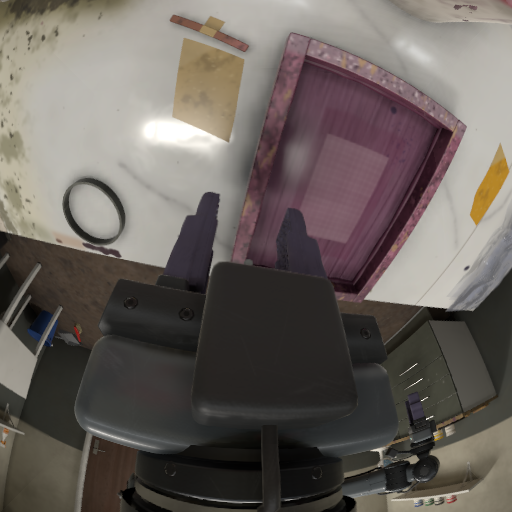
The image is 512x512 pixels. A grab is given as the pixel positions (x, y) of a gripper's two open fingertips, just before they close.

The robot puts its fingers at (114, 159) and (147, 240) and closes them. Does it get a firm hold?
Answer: No

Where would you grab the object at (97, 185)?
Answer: [[66, 180], [122, 241]]

